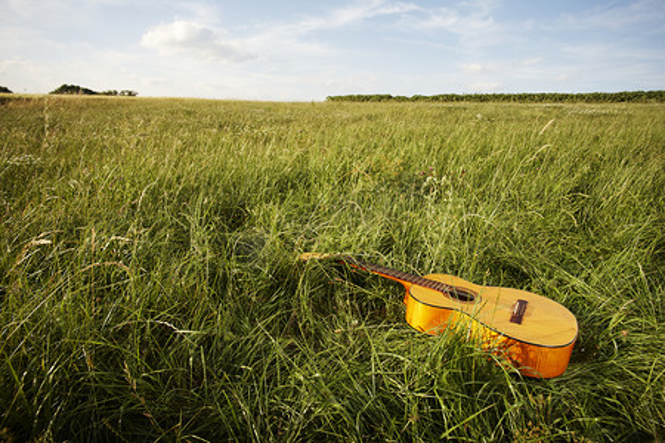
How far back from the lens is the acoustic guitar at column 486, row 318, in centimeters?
116.0 cm
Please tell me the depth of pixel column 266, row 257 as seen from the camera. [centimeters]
140.6 cm
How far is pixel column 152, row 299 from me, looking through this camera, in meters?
1.114 m
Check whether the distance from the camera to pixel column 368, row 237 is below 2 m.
yes
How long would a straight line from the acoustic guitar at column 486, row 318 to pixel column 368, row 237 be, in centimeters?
61.9 cm
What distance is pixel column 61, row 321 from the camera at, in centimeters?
95.1 cm
